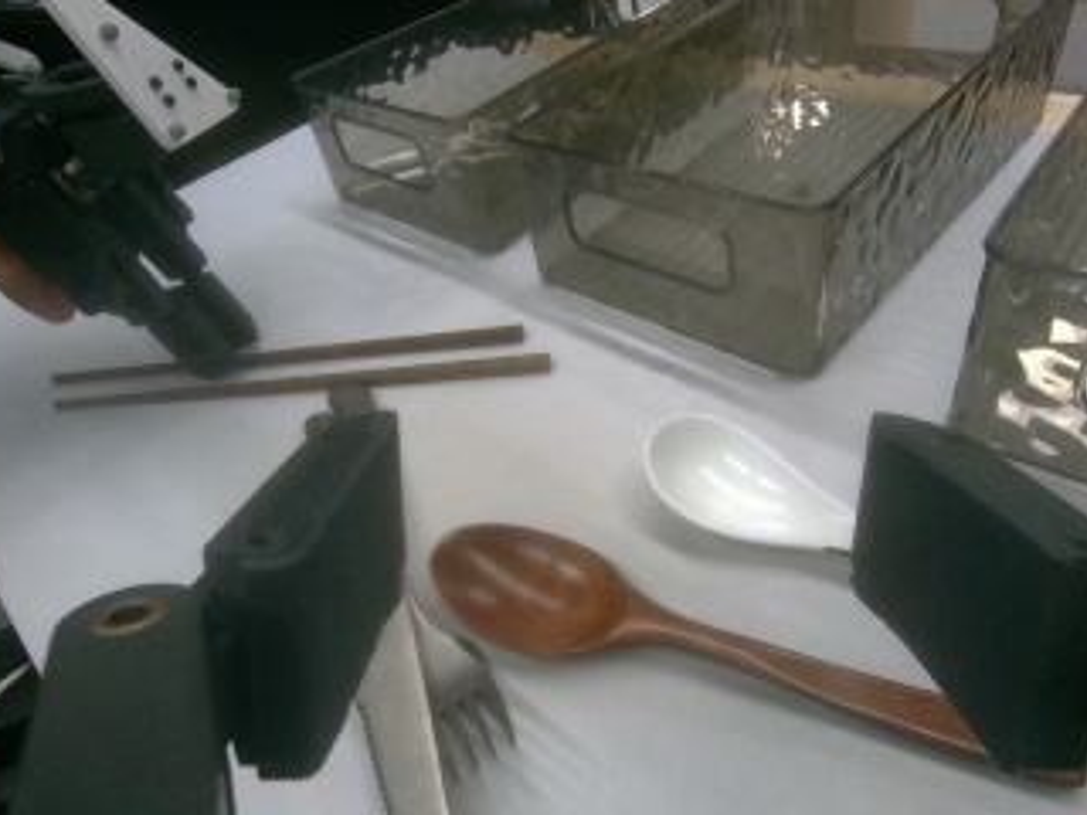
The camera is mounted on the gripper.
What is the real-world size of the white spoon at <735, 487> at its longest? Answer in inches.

2.6 inches

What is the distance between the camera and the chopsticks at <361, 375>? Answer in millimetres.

338 millimetres

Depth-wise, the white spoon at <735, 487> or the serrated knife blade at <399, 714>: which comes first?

The serrated knife blade

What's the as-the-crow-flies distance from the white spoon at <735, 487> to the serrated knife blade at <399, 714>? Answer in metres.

0.125 metres

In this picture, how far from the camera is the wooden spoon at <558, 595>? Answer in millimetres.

220 millimetres

